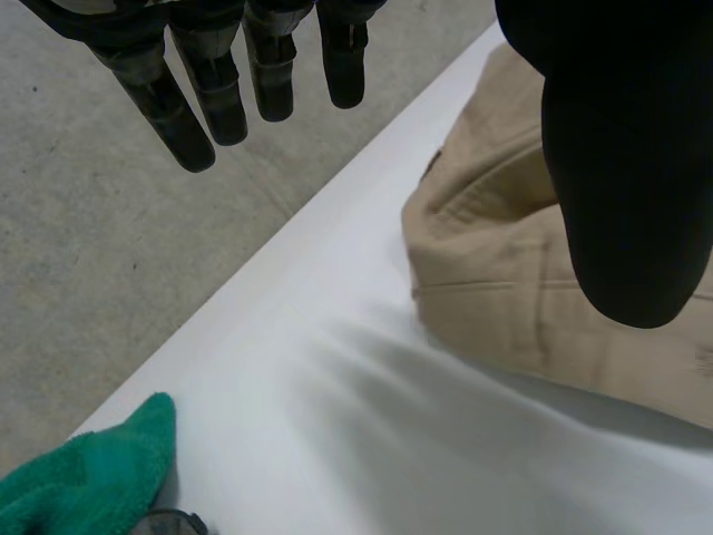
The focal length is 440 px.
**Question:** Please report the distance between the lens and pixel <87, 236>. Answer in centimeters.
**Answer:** approximately 49.4 centimeters

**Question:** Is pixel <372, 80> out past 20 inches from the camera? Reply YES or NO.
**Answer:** YES

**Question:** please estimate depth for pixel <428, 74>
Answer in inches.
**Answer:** approximately 29.8 inches

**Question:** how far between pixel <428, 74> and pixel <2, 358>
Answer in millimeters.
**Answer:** approximately 729 millimeters

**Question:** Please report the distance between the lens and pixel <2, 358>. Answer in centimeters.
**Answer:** approximately 47.1 centimeters

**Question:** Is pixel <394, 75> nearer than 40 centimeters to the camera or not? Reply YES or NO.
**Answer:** NO

